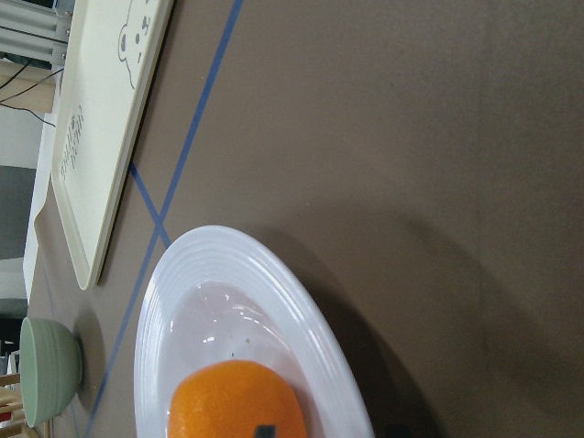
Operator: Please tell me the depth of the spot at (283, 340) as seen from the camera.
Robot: ~198mm
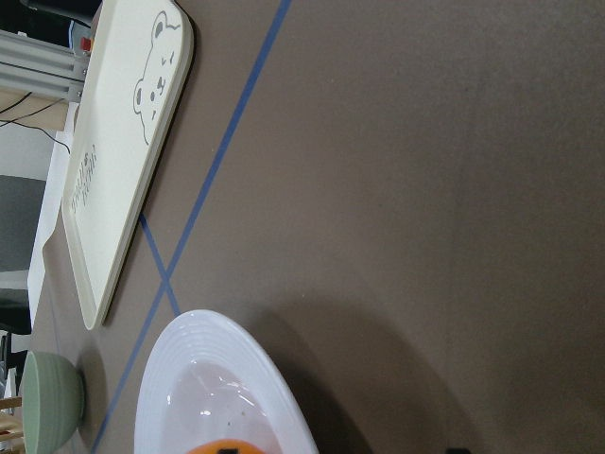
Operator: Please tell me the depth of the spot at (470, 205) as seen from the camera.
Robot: ~163mm
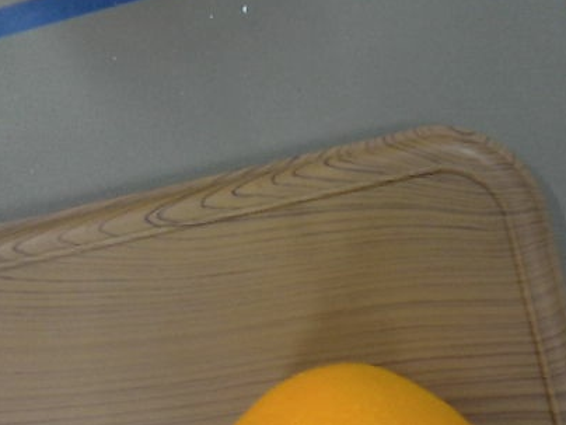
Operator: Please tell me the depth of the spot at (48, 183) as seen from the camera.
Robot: ~219mm
